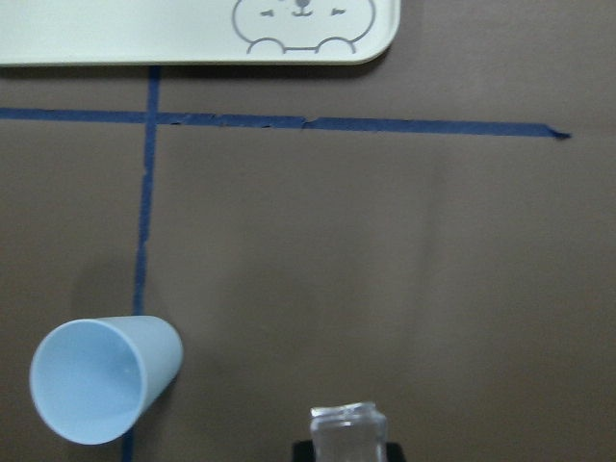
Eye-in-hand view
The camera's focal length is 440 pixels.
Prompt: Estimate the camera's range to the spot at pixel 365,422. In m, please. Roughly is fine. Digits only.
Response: 0.15

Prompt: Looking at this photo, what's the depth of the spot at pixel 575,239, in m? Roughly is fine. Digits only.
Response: 0.32

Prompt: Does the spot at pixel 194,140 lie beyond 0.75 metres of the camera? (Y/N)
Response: N

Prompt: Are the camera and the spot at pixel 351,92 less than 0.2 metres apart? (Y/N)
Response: N

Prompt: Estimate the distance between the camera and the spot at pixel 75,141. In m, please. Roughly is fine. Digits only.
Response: 0.37

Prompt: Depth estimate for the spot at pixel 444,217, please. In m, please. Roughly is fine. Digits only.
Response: 0.33

